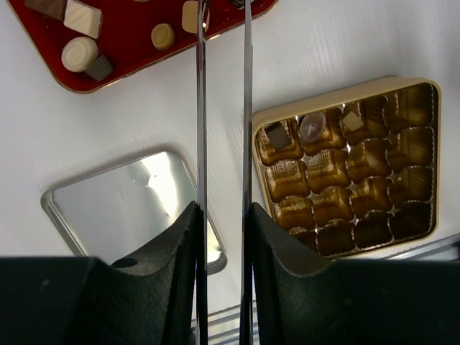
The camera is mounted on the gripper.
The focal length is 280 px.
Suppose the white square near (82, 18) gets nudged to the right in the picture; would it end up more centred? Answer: yes
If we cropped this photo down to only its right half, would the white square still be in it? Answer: no
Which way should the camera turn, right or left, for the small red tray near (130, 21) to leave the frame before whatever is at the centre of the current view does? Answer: right
